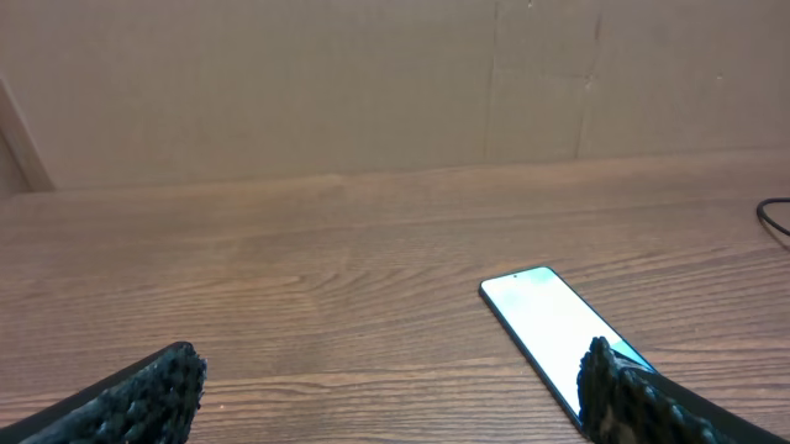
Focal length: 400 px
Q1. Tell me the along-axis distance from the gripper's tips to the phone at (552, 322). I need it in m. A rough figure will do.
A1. about 0.18 m

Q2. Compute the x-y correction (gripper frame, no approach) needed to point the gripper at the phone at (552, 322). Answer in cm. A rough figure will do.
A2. right by 13 cm and down by 14 cm

